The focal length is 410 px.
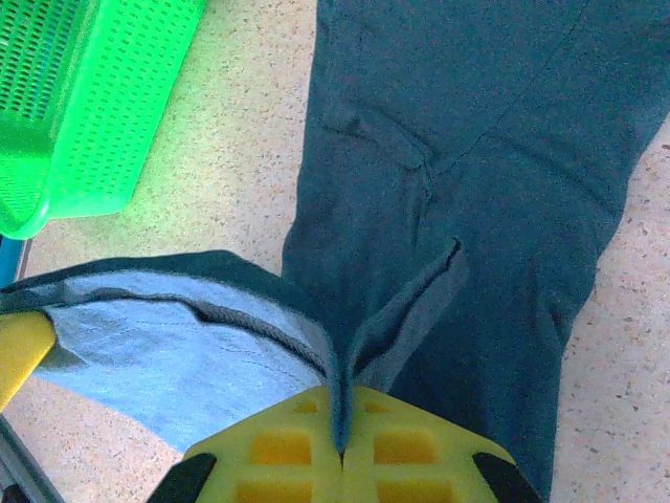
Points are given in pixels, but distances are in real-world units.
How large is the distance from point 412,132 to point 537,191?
84 millimetres

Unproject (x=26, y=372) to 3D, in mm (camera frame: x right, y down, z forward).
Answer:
(-121, 46, 159)

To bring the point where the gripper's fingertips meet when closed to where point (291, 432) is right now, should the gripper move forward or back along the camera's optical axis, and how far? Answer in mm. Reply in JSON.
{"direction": "back", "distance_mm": 21}

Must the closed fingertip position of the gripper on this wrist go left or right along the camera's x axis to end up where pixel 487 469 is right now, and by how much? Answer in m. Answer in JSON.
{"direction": "right", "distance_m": 0.020}

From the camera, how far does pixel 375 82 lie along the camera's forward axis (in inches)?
10.88

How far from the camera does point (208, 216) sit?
1.214ft

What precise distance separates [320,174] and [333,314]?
0.101 m

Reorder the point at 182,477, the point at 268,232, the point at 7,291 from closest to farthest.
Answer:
1. the point at 182,477
2. the point at 7,291
3. the point at 268,232

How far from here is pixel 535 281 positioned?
219mm

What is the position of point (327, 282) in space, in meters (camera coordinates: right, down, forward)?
(-0.007, 0.019, 0.290)

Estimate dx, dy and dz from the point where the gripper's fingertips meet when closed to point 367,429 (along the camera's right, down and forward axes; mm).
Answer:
(4, -4, -21)

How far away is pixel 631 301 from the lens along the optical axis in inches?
8.25

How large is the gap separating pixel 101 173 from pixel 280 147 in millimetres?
175

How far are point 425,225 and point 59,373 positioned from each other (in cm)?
20.3

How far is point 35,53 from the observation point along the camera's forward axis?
0.468 metres

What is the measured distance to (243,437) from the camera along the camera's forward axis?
0.069m

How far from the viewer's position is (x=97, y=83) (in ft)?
1.049

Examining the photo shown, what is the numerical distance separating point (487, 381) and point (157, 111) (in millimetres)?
370

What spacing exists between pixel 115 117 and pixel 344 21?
0.213 meters

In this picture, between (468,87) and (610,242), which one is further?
(468,87)

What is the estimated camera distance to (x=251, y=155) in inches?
13.64

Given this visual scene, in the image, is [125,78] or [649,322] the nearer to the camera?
[649,322]

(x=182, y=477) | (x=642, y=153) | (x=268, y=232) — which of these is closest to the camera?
(x=182, y=477)

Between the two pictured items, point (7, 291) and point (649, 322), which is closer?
point (7, 291)

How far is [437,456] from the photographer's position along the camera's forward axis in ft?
0.216

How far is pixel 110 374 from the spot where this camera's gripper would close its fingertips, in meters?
0.138

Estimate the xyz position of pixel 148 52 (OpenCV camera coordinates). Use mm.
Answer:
(-162, -174, 348)
